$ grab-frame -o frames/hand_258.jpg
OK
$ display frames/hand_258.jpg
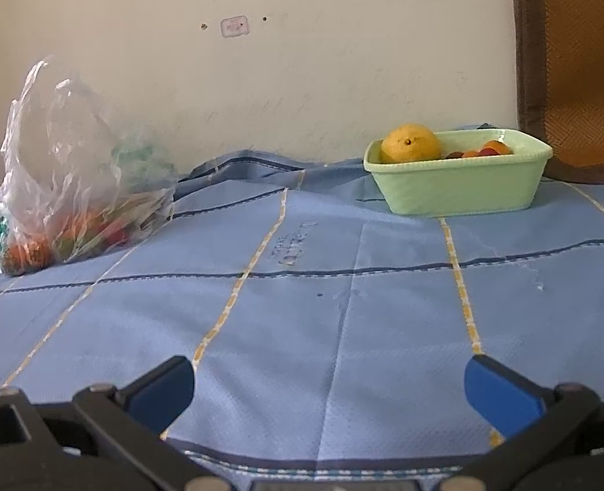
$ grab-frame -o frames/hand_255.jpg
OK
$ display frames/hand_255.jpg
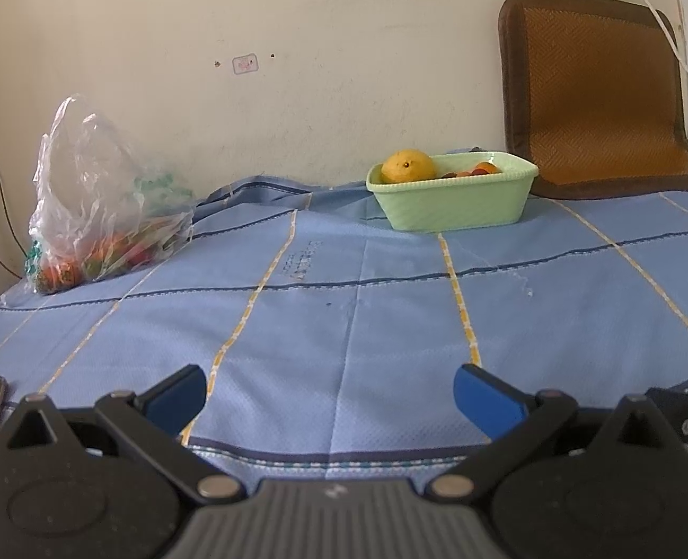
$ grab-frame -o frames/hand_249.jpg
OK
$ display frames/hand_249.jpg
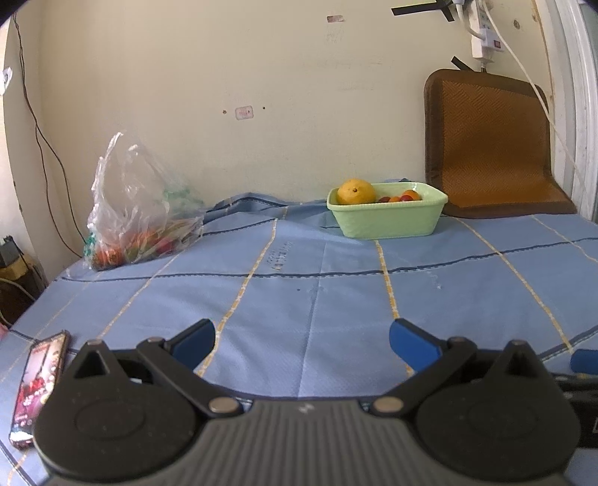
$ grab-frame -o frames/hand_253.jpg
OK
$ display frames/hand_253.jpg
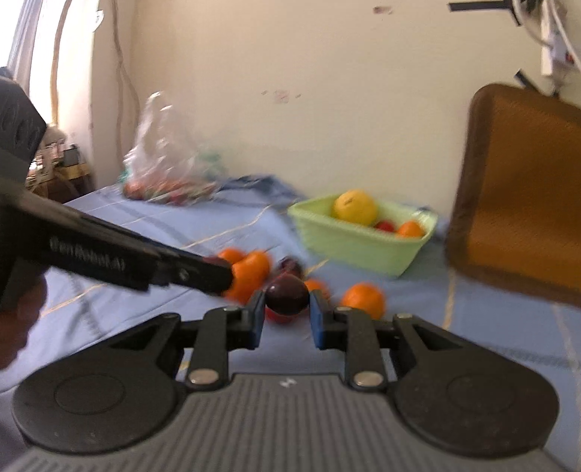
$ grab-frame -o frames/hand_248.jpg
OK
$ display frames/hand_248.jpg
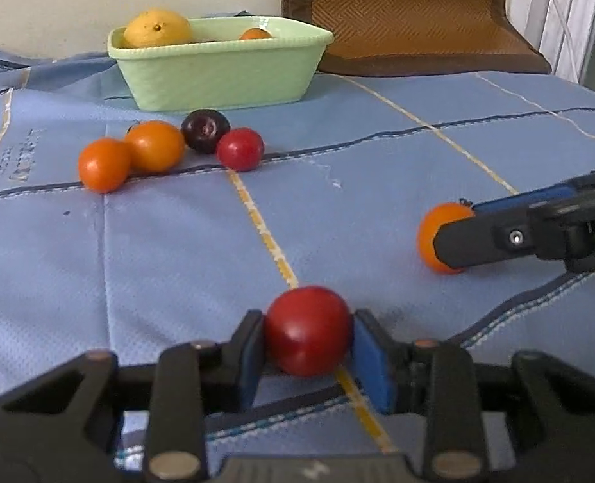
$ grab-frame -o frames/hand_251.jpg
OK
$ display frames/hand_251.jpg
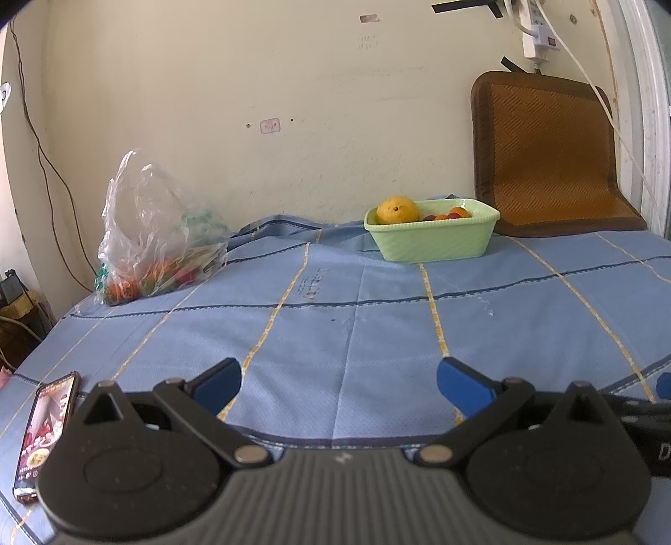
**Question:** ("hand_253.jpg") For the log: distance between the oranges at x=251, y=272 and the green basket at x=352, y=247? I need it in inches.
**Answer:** 4.7 inches.

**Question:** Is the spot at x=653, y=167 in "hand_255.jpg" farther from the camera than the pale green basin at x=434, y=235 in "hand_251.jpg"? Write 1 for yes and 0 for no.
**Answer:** 1

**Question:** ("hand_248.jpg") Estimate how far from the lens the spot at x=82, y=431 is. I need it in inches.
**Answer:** 2.6 inches.

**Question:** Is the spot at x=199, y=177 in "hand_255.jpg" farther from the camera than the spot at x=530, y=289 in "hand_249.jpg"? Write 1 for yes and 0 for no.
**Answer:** 1

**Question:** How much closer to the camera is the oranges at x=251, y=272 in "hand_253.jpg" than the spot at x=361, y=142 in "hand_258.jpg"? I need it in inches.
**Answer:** 11.6 inches.

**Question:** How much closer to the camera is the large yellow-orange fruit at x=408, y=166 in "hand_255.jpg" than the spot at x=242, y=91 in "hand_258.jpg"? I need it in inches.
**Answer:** 3.3 inches.

